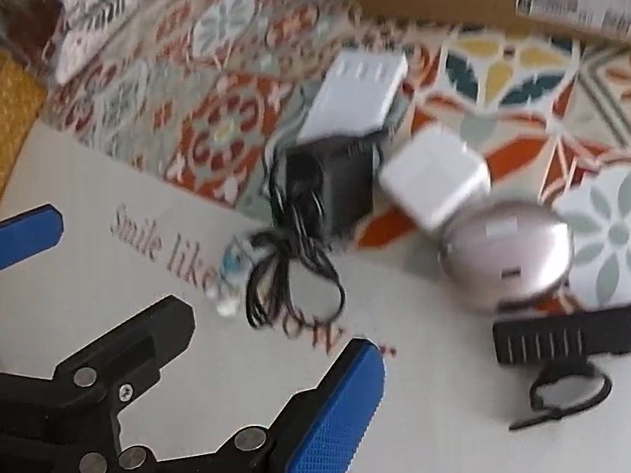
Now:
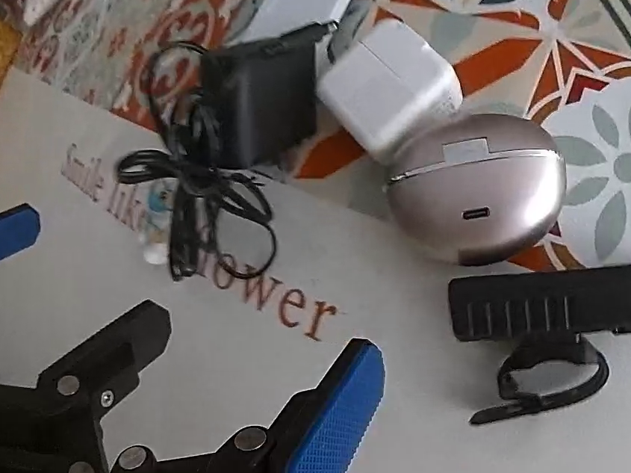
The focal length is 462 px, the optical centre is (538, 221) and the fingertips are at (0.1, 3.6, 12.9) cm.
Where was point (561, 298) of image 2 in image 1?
[575, 330]
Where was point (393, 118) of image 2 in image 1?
[442, 203]
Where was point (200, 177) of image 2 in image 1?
[281, 246]
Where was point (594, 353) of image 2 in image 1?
[599, 371]
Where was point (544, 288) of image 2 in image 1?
[562, 324]
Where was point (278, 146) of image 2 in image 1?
[345, 222]
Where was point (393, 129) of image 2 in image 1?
[443, 212]
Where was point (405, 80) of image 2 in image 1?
[450, 173]
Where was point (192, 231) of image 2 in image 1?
[268, 288]
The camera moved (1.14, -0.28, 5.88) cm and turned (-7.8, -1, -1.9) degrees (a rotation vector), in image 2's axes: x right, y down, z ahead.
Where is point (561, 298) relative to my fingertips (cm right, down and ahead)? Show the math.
In image 1: (575, 330)
Lens distortion: too large to triangulate
Depth ≈ 14.1 cm
Right of the camera = (x - centre x) × depth / focal length = (561 - 538) × 14.1 / 462 = 0.7 cm
Down from the camera = (y - centre y) × depth / focal length = (298 - 221) × 14.1 / 462 = 2.4 cm
Offset = (right, down, depth) - fingertips = (0.7, 2.4, 14.1) - (0.1, 3.6, 12.9) = (0.6, -1.2, 1.2) cm
Is that point where the fingertips would close? maybe
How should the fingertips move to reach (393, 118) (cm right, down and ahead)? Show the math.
In image 1: (442, 203)
Lens distortion: too large to triangulate
Depth ≈ 15.7 cm
Right of the camera ≈ -5.2 cm
Down from the camera ≈ -3.7 cm
Offset = (right, down, depth) - fingertips = (-5.2, -3.7, 15.7) - (0.1, 3.6, 12.9) = (-5.3, -7.3, 2.8) cm
Is that point where the fingertips would close? no
